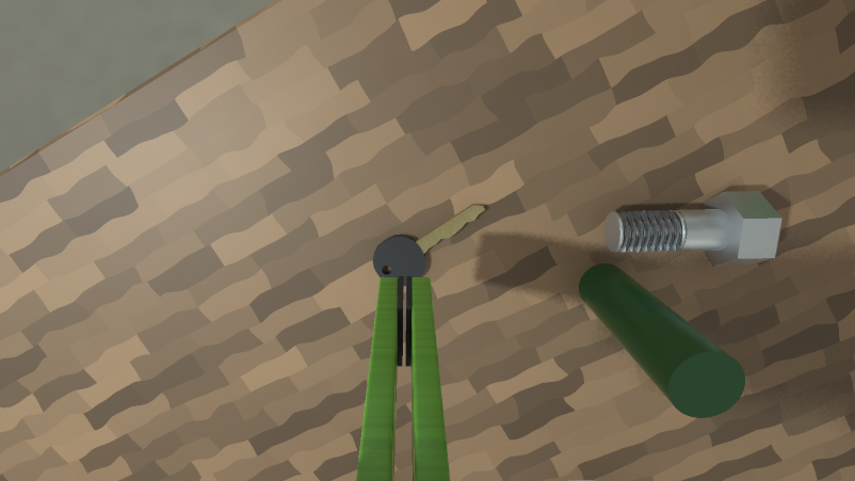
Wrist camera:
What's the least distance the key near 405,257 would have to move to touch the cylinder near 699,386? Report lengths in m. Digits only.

0.050

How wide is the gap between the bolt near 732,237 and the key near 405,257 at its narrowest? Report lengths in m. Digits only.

0.046

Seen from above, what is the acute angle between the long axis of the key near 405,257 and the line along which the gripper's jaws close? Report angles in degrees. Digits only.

35

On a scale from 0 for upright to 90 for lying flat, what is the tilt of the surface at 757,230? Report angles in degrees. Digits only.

90

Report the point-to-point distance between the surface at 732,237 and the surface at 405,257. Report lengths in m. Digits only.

0.119

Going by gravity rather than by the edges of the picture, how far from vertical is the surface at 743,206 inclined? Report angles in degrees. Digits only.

30

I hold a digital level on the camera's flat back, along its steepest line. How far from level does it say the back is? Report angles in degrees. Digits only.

16

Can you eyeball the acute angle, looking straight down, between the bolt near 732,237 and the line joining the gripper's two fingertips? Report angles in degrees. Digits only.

2

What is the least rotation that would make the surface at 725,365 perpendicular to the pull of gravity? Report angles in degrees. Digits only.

0

